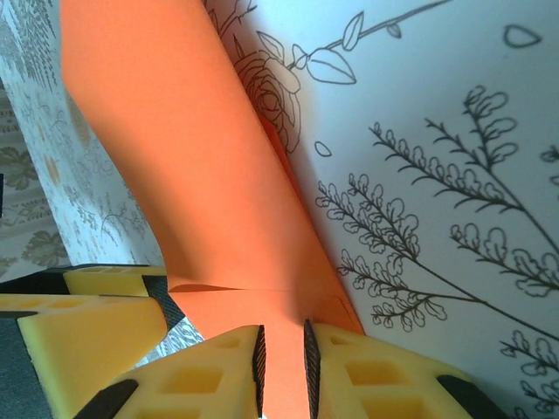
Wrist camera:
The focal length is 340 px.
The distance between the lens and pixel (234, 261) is 4.3 in.
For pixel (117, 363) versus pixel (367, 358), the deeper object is pixel (117, 363).
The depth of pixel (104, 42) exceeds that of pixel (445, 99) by 2.5 in.
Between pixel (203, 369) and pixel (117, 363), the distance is 2.3 in.
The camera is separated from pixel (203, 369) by 2.8 in.
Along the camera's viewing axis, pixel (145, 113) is 4.5 in out.
